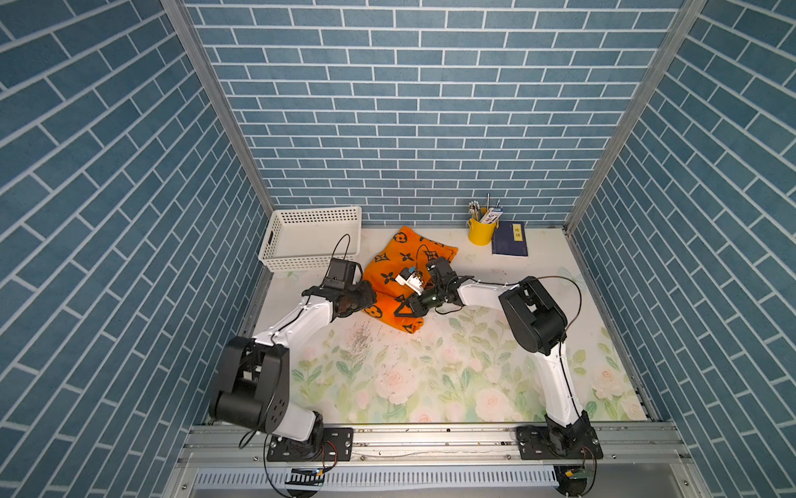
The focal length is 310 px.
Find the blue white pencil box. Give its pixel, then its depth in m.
(492, 214), 1.042 m
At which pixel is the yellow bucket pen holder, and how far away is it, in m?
(479, 234), 1.154 m
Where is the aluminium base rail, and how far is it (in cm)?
(199, 443), 76.8 cm
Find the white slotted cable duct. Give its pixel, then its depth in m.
(246, 477), 0.710 m
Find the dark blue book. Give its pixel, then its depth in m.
(510, 238), 1.194 m
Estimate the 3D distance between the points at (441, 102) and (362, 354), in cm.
77.0
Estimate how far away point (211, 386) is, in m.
0.851
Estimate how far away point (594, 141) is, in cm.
99.0
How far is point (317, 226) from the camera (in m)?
1.224
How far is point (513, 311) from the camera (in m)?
0.587
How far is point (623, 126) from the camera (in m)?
0.924
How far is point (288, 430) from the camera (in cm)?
56.2
